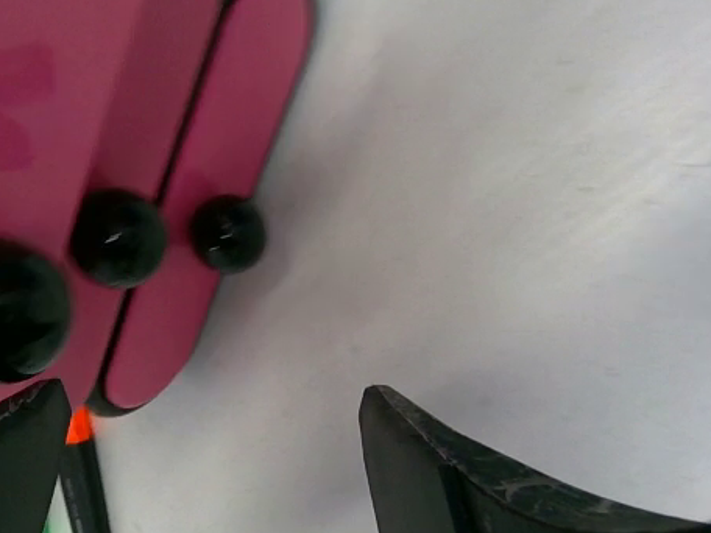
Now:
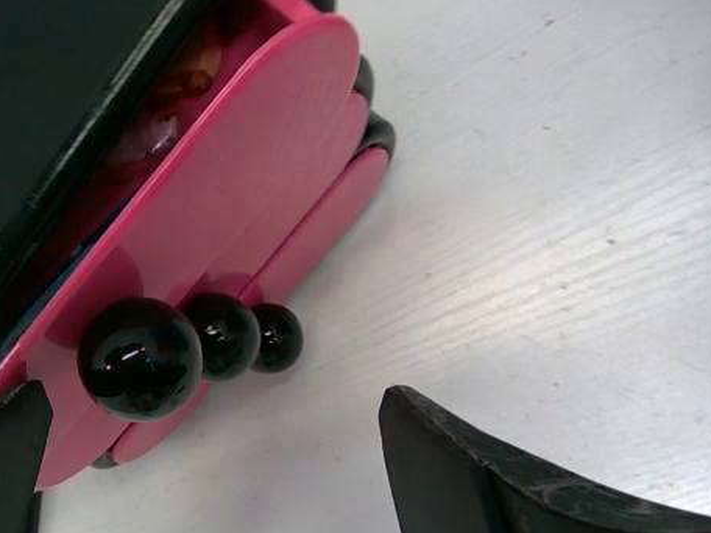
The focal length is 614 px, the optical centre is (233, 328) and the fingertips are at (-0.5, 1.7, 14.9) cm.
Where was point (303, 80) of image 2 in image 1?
out of view
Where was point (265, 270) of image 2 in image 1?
[181, 153]
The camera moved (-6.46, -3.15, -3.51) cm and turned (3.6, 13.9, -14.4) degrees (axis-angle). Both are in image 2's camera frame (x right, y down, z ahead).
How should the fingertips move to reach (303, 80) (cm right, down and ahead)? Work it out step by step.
In image 1: out of view, so can't triangulate
Estimated depth ≈ 14.1 cm
Right of the camera = (x − centre x) × depth / focal length = (303 − 233) × 14.1 / 614 = 1.6 cm
Down from the camera = (y − centre y) × depth / focal length = (80 − 328) × 14.1 / 614 = -5.7 cm
Offset = (right, down, depth) − fingertips = (1.6, -5.7, 14.1) − (-0.5, 1.7, 14.9) = (2.1, -7.4, -0.8) cm
Is that point where the fingertips would close? no
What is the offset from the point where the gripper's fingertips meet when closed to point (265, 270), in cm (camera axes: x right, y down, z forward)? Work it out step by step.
In image 1: (181, 153)
Lens distortion: small
Without the rotation = (181, 153) rotated by (-3.6, -13.9, 14.4) degrees = (71, 161)
Disparity in x = 71 − 265 = -194 px
Pixels from centre = 71 − 233 = -162 px
Depth = (focal length × move right − pixels from centre × move ahead) / disparity = (614 × (-6.46) − (-162) × (-3.51)) / (-194) = (-3966.44 − 568.62) / (-194) = -4535.06 / (-194) = 23.4 cm
Right of the camera = (x − centre x) × depth / focal length = (265 − 233) × 23.4 / 614 = 1.2 cm
Down from the camera = (y − centre y) × depth / focal length = (270 − 328) × 23.4 / 614 = -2.2 cm
Offset = (right, down, depth) − fingertips = (1.2, -2.2, 23.4) − (-0.5, 1.7, 14.9) = (1.7, -3.9, 8.5) cm
Is that point where the fingertips would close? no
